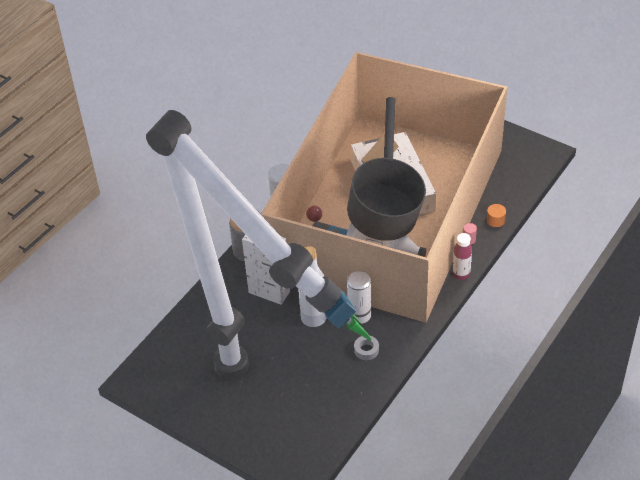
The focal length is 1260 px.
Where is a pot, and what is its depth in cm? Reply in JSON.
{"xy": [386, 191], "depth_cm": 296.3}
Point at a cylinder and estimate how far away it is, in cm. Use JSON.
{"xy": [496, 215], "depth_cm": 307.0}
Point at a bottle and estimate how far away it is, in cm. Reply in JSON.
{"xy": [462, 257], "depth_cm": 292.5}
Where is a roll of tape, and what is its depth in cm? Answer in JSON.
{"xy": [363, 353], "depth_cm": 283.1}
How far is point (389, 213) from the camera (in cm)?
292.5
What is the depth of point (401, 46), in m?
4.985
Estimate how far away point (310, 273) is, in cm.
237.6
